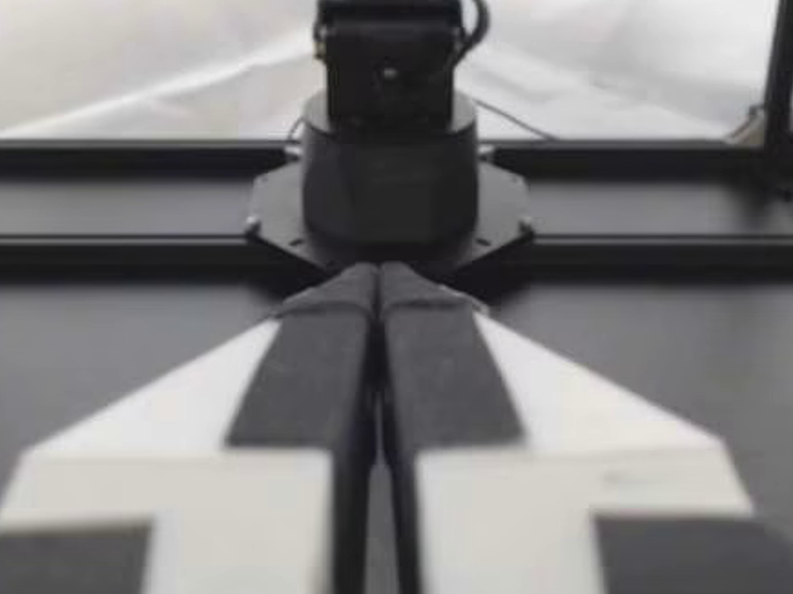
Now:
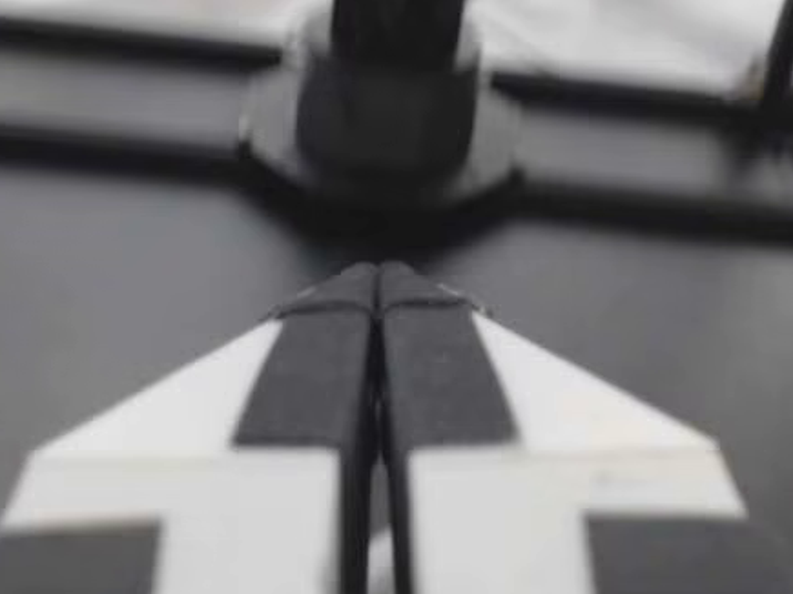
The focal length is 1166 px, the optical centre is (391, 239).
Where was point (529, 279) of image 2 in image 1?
[551, 335]
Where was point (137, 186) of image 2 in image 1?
[153, 288]
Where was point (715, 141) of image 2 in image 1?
[725, 192]
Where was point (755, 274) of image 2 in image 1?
[779, 308]
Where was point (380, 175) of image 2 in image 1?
[391, 251]
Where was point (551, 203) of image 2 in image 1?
[565, 263]
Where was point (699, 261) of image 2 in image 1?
[720, 302]
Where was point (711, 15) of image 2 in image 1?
[704, 77]
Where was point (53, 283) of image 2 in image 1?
[75, 383]
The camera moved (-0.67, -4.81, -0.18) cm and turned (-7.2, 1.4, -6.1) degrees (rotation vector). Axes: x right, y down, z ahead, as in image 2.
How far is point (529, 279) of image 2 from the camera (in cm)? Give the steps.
Same point in image 1: (551, 335)
Lens distortion: small
With the camera's turn undone = (551, 335) rotated by (7.2, -1.4, 6.1) degrees = (518, 203)
Shift in y = 203 - 279 = -76 px
Pixels from centre = 203 - 239 = -36 px
Depth = (focal length · move down - pixels from centre · move ahead) / shift = (1166 · (-4.81) - (-36) · (-0.18)) / (-76) = (-5608.46 - 6.48) / (-76) = -5614.94 / (-76) = 73.9 cm
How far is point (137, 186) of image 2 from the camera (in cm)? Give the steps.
Same point in image 1: (153, 288)
Lens distortion: small
With the camera's turn undone = (153, 288) rotated by (7.2, -1.4, 6.1) degrees = (126, 114)
Shift in y = 114 - 186 = -72 px
Pixels from centre = 114 - 239 = -125 px
Depth = (focal length · move down - pixels from centre · move ahead) / shift = (1166 · (-4.81) - (-125) · (-0.18)) / (-72) = (-5608.46 - 22.5) / (-72) = -5630.96 / (-72) = 78.2 cm
